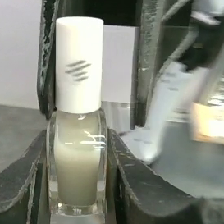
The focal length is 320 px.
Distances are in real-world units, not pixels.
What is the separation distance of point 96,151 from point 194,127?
0.82 metres

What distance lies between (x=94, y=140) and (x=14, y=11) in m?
0.71

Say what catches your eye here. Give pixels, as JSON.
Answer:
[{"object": "small clear polish bottle", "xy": [78, 161]}]

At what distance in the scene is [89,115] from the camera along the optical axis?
11.0 centimetres

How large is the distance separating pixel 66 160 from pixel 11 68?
2.562 feet

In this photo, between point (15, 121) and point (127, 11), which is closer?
point (127, 11)

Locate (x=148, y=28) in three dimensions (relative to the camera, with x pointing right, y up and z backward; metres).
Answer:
(0.013, 0.029, -0.112)

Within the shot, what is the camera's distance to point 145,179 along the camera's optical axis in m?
0.09

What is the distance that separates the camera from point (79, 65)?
101 millimetres

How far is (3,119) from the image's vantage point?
0.81m

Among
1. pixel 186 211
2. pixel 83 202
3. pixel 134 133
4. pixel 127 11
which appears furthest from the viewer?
pixel 134 133

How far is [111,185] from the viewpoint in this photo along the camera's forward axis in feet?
0.35

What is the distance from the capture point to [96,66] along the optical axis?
0.10 metres

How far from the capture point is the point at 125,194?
8.2 centimetres

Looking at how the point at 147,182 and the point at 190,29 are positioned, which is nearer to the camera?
the point at 147,182

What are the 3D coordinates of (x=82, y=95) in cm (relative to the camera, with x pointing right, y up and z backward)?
(-1.0, 0.5, -10.5)

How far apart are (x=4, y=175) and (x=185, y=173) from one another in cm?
74.3

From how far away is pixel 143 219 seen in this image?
0.183ft
